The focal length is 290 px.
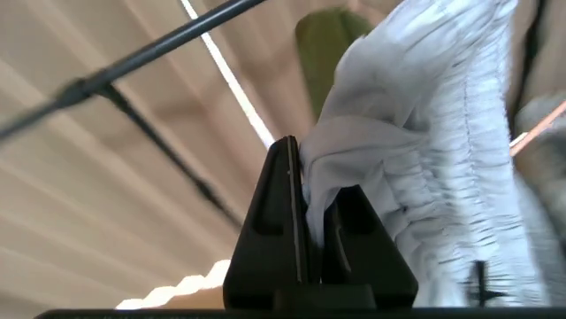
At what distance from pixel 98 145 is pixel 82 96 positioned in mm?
325

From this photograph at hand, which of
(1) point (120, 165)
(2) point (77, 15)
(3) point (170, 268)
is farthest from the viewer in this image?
(3) point (170, 268)

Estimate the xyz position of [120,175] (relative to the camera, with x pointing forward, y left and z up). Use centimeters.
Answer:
(77.1, 43.0, -5.1)

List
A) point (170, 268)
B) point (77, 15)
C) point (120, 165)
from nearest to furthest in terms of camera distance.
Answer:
1. point (77, 15)
2. point (120, 165)
3. point (170, 268)

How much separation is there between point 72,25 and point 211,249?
0.87m

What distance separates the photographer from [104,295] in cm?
120.2

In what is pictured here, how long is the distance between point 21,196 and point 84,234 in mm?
215

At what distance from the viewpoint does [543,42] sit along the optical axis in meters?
0.76

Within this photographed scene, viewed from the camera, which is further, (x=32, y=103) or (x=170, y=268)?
(x=170, y=268)

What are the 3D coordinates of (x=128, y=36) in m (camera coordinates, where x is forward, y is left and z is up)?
(0.542, 0.287, 0.228)

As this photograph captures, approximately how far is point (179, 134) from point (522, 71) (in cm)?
96.0

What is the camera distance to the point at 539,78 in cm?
83.6

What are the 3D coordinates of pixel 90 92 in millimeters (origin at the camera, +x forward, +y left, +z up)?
(410, 272, 92)

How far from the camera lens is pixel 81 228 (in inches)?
34.99

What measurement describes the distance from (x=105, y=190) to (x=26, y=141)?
217mm

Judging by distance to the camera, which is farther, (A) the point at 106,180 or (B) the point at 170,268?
(B) the point at 170,268

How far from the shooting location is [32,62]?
53.3 centimetres

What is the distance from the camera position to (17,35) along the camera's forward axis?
0.50 m

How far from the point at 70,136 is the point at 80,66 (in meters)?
0.20

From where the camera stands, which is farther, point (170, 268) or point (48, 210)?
point (170, 268)

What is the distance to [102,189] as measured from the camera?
0.79m

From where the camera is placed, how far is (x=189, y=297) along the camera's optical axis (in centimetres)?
131.4

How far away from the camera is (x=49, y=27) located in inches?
19.69
